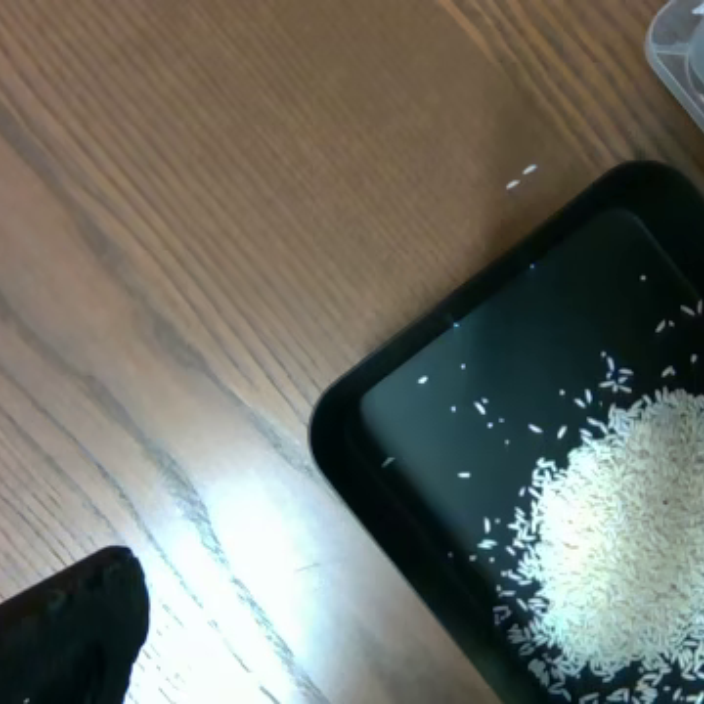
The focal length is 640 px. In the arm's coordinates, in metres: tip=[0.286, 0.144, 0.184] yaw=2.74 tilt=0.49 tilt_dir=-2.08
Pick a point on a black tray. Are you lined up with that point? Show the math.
Black tray: at (636, 255)
Spot straight below the gripper: (415, 443)
Offset right in the image ≈ 0.099 m
Offset up in the image ≈ 0.087 m
Image right, in the arm's axes = (cos(yaw), sin(yaw)) = (cos(2.74), sin(2.74)) = (-0.920, 0.391)
Image up, in the arm's axes = (-sin(yaw), cos(yaw)) = (-0.391, -0.920)
Move = offset right × image right + offset up × image up = 0.099 × (-0.920, 0.391) + 0.087 × (-0.391, -0.920) = (-0.125, -0.041) m
Target = tip + move = (0.286, 0.144) + (-0.125, -0.041) = (0.161, 0.103) m
Length of the move = √((-0.125)² + (-0.041)²) = 0.132 m
Lined up (within 0.02 m)? 0.132 ≥ 0.02, so no
